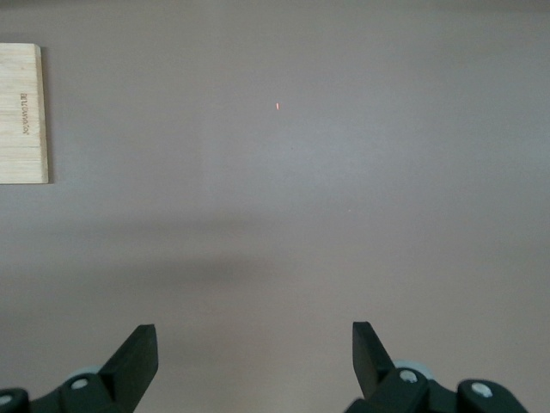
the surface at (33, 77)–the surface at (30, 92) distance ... 1.0 in
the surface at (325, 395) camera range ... 25.4 in
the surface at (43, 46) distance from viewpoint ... 22.8 in
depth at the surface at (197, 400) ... 25.2 in
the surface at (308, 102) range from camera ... 23.5 in
